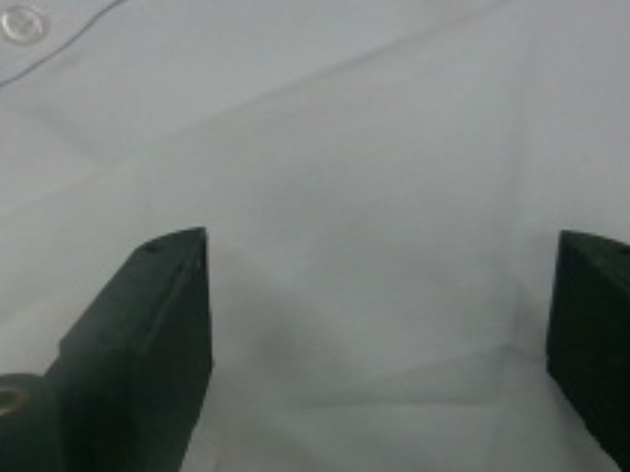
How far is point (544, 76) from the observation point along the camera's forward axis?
15.0cm

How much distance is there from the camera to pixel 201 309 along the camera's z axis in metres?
0.09

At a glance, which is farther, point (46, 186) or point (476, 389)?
point (46, 186)

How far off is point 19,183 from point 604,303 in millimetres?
122

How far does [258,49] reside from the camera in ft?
0.53

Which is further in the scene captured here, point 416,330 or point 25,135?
point 25,135

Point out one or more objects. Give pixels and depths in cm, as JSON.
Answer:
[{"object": "button", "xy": [22, 19], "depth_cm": 17.1}]

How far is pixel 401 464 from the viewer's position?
0.377 feet

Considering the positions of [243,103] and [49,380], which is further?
[243,103]

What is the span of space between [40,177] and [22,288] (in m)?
0.03

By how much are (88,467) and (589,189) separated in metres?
0.10

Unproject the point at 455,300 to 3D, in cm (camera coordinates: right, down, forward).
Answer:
(2.7, 1.2, 12.5)

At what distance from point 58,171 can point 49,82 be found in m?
0.03

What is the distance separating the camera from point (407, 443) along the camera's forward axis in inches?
4.59

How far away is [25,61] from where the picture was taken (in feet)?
0.54

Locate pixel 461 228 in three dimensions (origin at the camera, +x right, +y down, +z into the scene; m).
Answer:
(0.028, -0.001, 0.125)

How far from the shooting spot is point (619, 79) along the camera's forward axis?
150 mm

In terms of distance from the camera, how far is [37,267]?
0.443 feet
